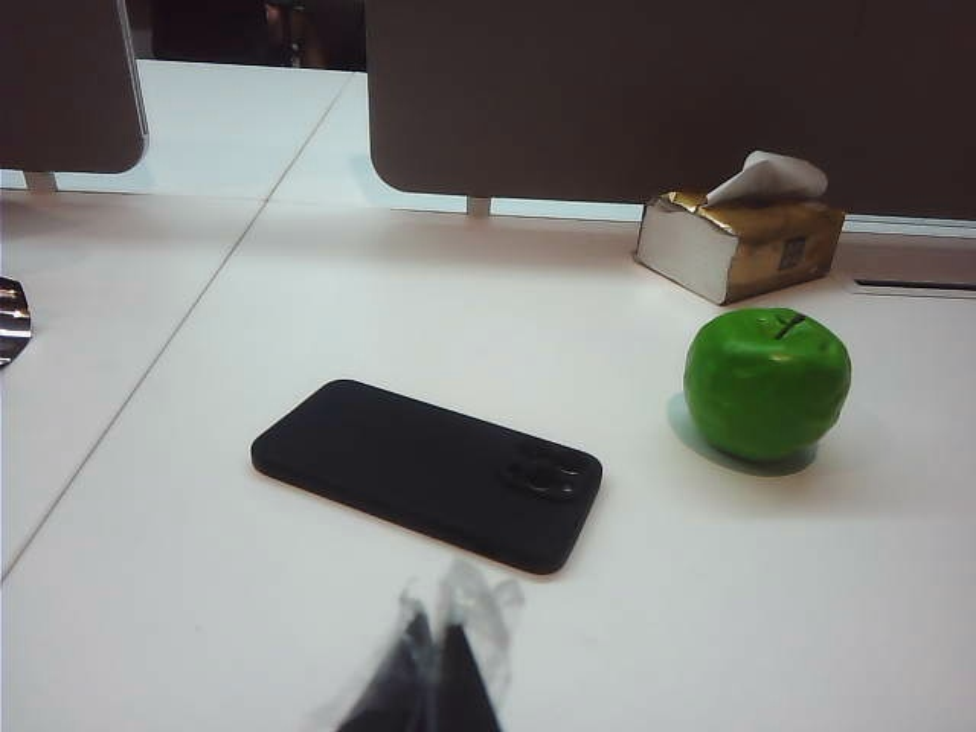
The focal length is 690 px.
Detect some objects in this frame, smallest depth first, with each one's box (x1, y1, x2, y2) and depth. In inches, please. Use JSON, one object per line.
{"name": "black smartphone", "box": [252, 380, 602, 573], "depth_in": 12.5}
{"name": "green apple", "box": [683, 308, 851, 462], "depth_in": 13.1}
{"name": "tissue pack", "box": [636, 192, 845, 305], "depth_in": 20.3}
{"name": "dark desk divider panel", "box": [0, 0, 146, 172], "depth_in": 22.7}
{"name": "dark desk divider panel", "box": [366, 0, 976, 218], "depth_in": 24.1}

